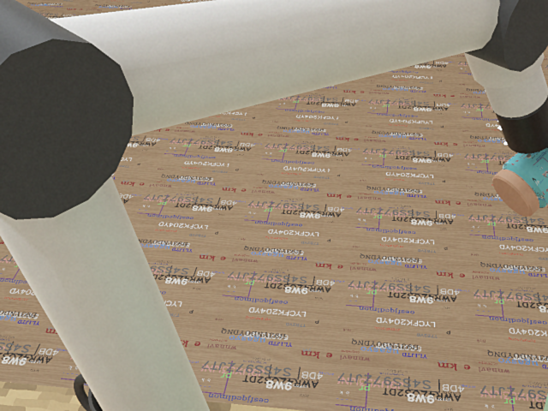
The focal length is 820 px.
[INFO] line length point (238,167) to the jar at (524,182) (m): 1.93
[INFO] point (238,167) vs the jar at (524,182) nearer: jar at (524,182)
[INFO] point (421,327) range from camera (m): 2.14
[INFO] more distant: point (79,391) or point (26,149): point (79,391)
[INFO] distance from camera to point (90,401) (m): 0.76
[INFO] 3D dist point (421,327) to point (81,402) (m): 1.44
